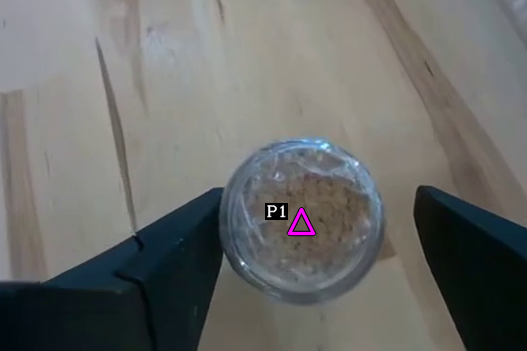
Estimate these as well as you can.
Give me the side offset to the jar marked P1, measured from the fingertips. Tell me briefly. About 0.9 cm left.
